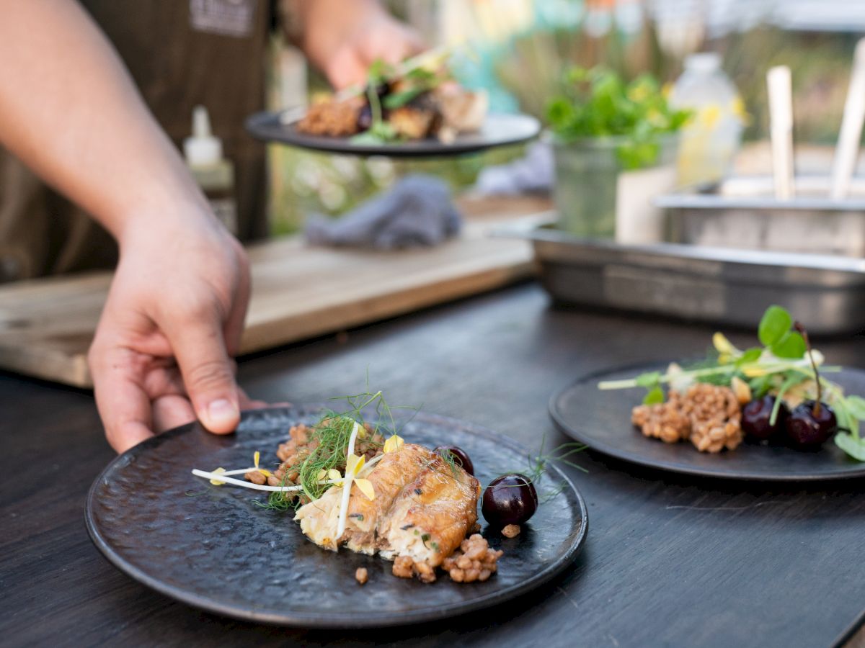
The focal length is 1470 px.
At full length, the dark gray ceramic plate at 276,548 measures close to 24.8 centimeters.
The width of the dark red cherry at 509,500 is 2.7 centimeters.
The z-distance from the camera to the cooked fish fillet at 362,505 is 74.3 centimeters.
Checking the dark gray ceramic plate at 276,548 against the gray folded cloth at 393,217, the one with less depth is the dark gray ceramic plate.
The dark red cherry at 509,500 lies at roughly 75.0 centimeters from the camera.
